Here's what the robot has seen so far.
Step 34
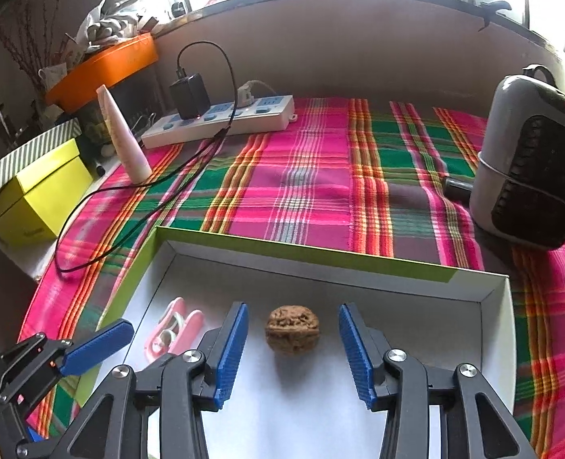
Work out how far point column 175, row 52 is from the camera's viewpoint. roughly 401 millimeters
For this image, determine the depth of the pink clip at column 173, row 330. roughly 136 millimeters
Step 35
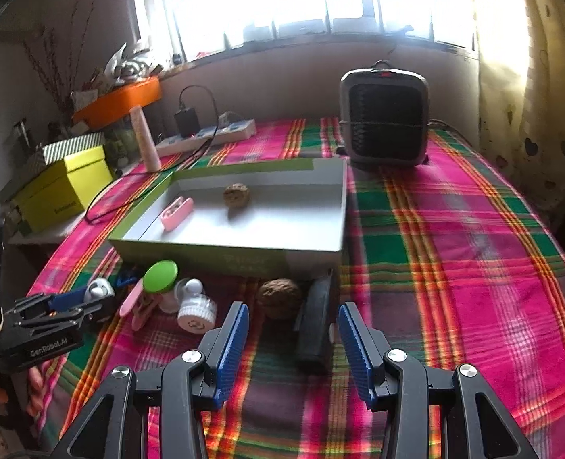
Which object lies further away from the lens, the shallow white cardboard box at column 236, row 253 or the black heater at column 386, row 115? the black heater
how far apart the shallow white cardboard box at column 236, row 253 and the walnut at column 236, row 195 roughly 108 millimeters
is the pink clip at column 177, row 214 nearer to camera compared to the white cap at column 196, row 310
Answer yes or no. no
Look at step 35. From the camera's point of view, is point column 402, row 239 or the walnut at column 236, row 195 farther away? the walnut at column 236, row 195
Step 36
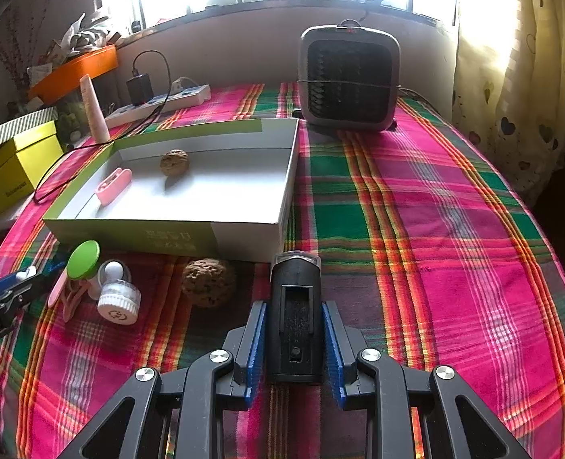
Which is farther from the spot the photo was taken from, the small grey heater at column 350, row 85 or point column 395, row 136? point column 395, row 136
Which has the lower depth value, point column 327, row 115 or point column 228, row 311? point column 228, row 311
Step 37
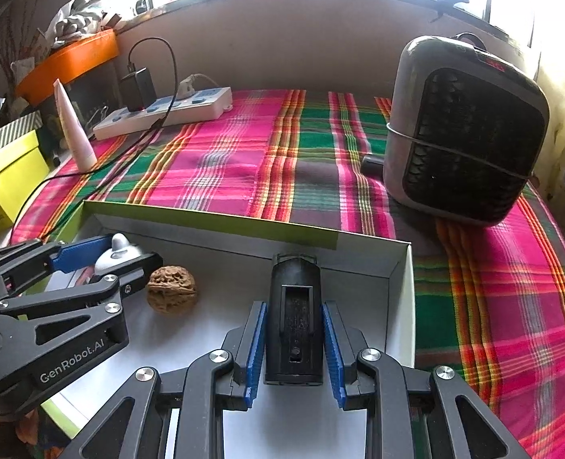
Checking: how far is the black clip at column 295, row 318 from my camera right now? roughly 107 millimeters
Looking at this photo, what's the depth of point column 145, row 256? roughly 132 millimeters
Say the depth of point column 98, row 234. roughly 178 millimeters
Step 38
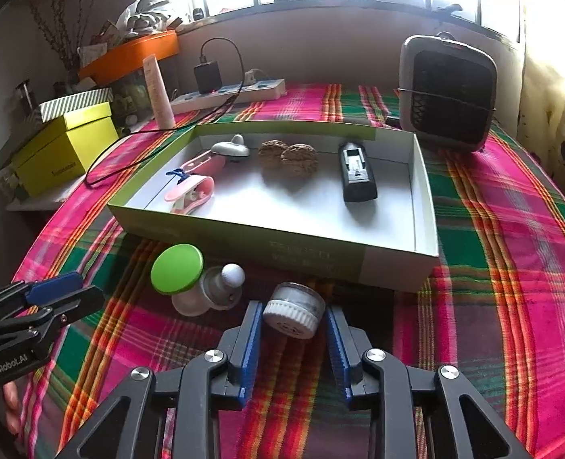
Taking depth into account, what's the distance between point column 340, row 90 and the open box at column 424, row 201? roughly 384 millimeters
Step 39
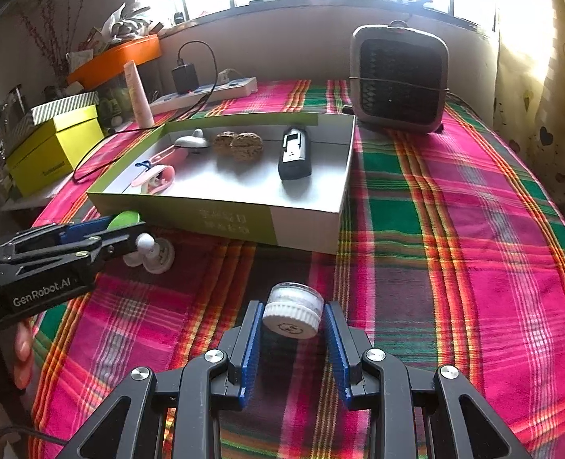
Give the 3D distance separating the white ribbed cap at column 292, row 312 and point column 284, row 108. roughly 335 millimeters
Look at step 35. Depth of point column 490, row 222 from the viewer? roughly 200 millimeters
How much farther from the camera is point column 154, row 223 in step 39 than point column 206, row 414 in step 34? 75 millimeters
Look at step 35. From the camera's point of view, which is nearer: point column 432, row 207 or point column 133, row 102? point column 432, row 207
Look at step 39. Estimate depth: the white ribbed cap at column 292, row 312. roughly 102 millimeters
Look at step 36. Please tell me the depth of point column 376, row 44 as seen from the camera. roughly 197 millimeters
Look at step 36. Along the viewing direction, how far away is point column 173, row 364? roughly 111 millimeters
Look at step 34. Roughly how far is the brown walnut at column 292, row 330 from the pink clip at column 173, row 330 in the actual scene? roughly 78 millimeters
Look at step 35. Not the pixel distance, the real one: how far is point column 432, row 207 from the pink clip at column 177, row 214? roughly 289 millimeters
